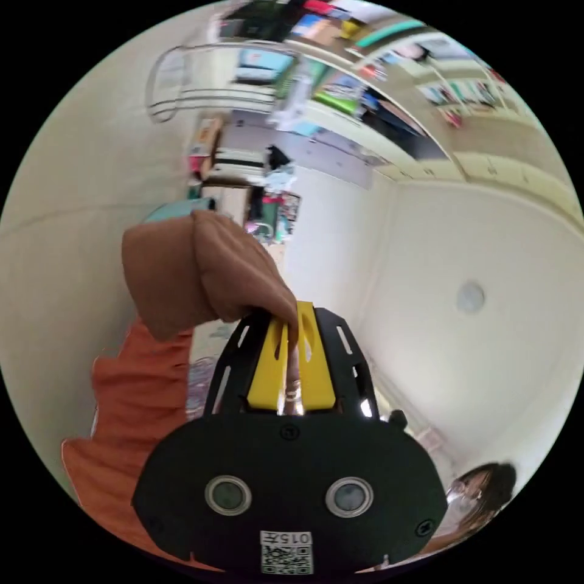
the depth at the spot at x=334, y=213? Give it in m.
2.38 metres

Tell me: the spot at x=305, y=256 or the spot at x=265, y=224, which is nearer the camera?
the spot at x=265, y=224

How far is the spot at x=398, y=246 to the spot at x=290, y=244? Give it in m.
2.05 metres

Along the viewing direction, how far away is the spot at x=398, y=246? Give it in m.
2.75 metres

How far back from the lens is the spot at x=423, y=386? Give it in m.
2.27 metres

